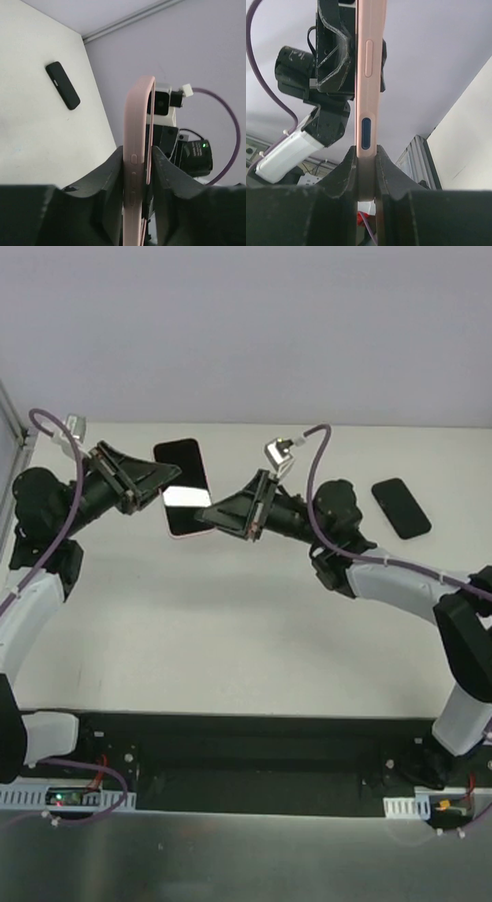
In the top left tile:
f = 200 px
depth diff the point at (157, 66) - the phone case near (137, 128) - 754 millimeters
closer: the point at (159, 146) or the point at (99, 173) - The point at (99, 173)
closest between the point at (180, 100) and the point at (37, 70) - The point at (180, 100)
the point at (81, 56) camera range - 824 millimeters
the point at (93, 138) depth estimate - 724 millimeters
